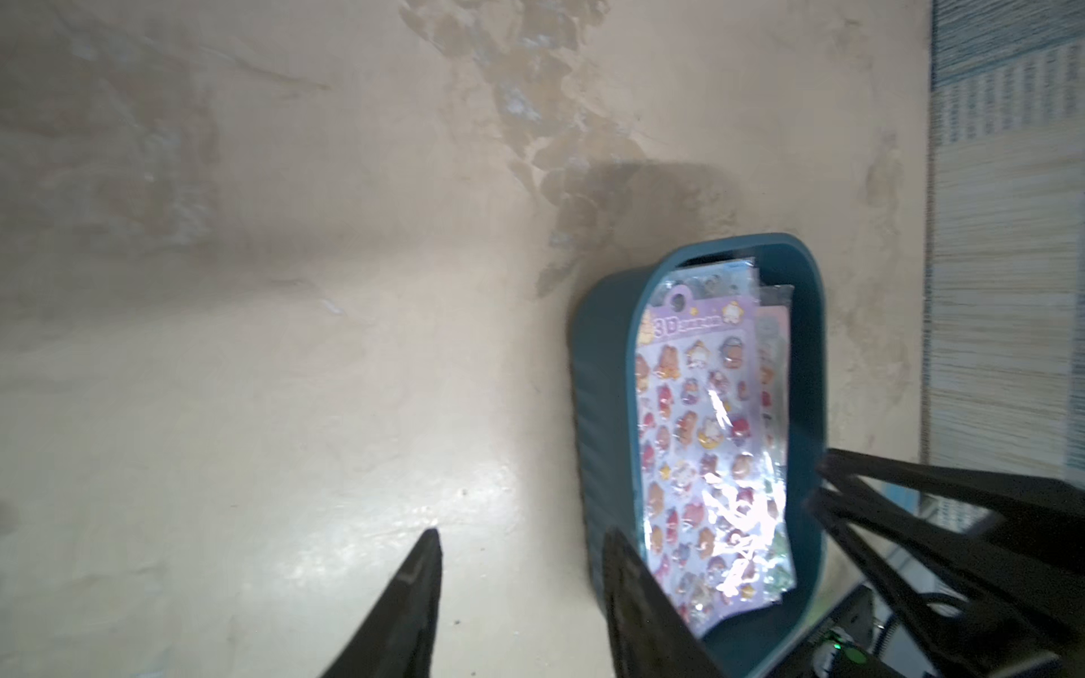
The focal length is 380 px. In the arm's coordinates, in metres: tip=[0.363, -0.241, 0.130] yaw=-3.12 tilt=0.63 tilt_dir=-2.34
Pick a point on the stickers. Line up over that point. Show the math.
Stickers: pixel (698, 411)
Going straight down, the gripper lands at: (424, 425)
Gap right in the picture ≈ 0.153 m
Gap up in the picture ≈ -0.001 m
Picture right, in the arm's axes = (cos(yaw), sin(yaw)) = (cos(-3.12), sin(-3.12)) = (-1.000, -0.022)
Picture up, in the arm's axes = (-sin(yaw), cos(yaw)) = (0.022, -1.000)
Move = gap right · picture right + gap up · picture up = 0.153 · (-1.000, -0.022) + (-0.001) · (0.022, -1.000) = (-0.153, -0.002) m
New position = tip + move = (0.363, -0.241) + (-0.153, -0.002) = (0.210, -0.243) m
Distance to move = √((-0.153)² + (-0.002)²) = 0.153 m
Lined up already (within 0.02 m)? 0.153 ≥ 0.02, so no
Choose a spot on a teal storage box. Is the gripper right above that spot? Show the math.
Teal storage box: pixel (605, 411)
Going straight down, the gripper lands at: (424, 425)
Gap right in the picture ≈ 0.084 m
Gap up in the picture ≈ 0.006 m
Picture right, in the arm's axes = (cos(yaw), sin(yaw)) = (cos(-3.12), sin(-3.12)) = (-1.000, -0.022)
Picture up, in the arm's axes = (-sin(yaw), cos(yaw)) = (0.022, -1.000)
Move = gap right · picture right + gap up · picture up = 0.084 · (-1.000, -0.022) + 0.006 · (0.022, -1.000) = (-0.084, -0.008) m
New position = tip + move = (0.363, -0.241) + (-0.084, -0.008) = (0.279, -0.249) m
Distance to move = √((-0.084)² + (-0.008)²) = 0.084 m
Lined up (within 0.02 m)? 0.084 ≥ 0.02, so no
